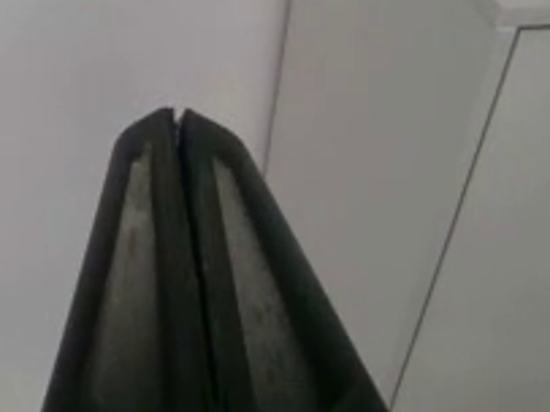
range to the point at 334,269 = 549 mm
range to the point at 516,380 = 485 mm
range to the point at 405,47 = 426 mm
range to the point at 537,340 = 463 mm
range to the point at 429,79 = 403 mm
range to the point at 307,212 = 594 mm
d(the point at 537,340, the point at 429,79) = 146 mm
